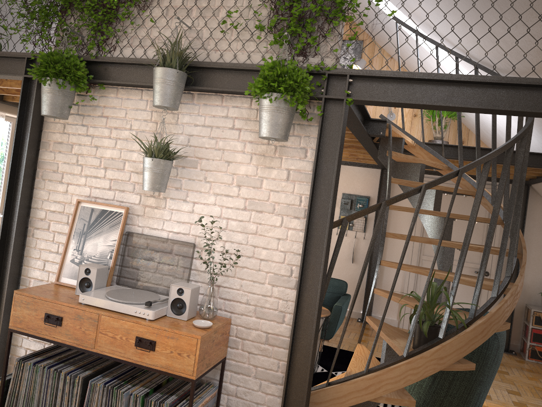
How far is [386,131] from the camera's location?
416 cm

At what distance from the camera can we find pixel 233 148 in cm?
297

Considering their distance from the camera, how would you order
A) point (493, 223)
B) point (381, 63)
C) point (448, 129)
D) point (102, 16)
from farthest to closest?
point (381, 63) > point (448, 129) > point (102, 16) > point (493, 223)

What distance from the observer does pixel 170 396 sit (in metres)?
2.61

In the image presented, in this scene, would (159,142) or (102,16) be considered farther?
(102,16)

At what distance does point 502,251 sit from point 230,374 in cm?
194

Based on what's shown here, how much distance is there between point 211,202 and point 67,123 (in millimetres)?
1270

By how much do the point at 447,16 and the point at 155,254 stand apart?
3.24m

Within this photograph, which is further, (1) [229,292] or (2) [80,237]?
(2) [80,237]

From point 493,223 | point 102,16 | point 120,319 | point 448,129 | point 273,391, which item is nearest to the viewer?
point 120,319

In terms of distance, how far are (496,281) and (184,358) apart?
205cm

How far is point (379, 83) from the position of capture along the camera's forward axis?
8.81ft

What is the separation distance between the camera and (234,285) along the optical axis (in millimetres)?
2919

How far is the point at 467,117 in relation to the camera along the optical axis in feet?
21.3

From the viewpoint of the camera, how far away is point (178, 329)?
254cm

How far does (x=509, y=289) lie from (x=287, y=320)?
1.54 m

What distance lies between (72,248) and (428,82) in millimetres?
2508

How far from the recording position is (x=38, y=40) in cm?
326

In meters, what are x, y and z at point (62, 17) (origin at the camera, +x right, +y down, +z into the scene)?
(-1.53, -1.21, 3.44)

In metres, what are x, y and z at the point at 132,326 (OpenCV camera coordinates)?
(-0.77, 0.79, 2.60)

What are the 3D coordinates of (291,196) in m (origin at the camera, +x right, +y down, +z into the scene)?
(0.13, 0.08, 2.84)

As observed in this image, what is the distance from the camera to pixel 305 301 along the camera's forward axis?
8.99 feet

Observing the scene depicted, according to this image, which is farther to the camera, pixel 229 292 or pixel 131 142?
pixel 131 142
